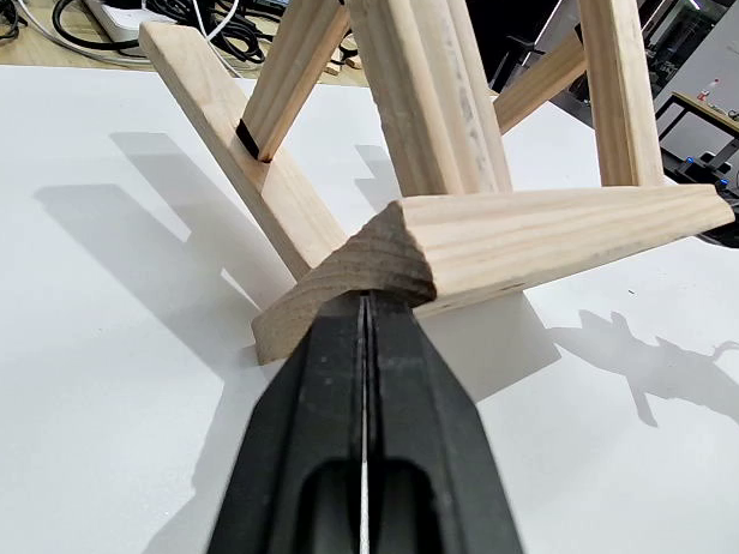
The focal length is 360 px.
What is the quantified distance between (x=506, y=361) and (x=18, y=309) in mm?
276

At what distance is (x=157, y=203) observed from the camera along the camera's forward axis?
24.1cm

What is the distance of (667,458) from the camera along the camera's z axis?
0.244 metres

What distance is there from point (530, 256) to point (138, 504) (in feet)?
0.526

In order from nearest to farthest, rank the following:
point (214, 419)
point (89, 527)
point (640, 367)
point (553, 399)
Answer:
1. point (89, 527)
2. point (214, 419)
3. point (553, 399)
4. point (640, 367)

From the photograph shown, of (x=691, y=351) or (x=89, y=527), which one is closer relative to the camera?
(x=89, y=527)

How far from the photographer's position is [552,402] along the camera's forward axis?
0.243 meters

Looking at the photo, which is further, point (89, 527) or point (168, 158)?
point (168, 158)

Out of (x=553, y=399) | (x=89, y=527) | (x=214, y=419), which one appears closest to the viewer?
(x=89, y=527)

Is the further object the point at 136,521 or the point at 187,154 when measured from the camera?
the point at 187,154

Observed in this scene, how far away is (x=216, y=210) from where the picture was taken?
0.256 m

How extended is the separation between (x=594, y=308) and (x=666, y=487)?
6.23 inches

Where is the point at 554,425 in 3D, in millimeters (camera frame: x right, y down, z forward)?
(119, 95, 230)

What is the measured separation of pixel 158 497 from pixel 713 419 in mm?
395

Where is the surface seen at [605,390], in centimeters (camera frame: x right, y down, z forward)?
(17.7, 8.5, 27.1)

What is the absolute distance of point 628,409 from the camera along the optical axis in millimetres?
265

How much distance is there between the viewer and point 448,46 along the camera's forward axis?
0.426 feet

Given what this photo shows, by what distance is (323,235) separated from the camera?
201 mm

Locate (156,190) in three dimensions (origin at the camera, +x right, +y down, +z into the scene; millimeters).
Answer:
(-144, -59, 249)

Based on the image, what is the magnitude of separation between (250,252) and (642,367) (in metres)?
0.331

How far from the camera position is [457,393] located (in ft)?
0.203

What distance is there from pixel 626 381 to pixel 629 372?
1.2 cm

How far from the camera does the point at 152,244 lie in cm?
21.7
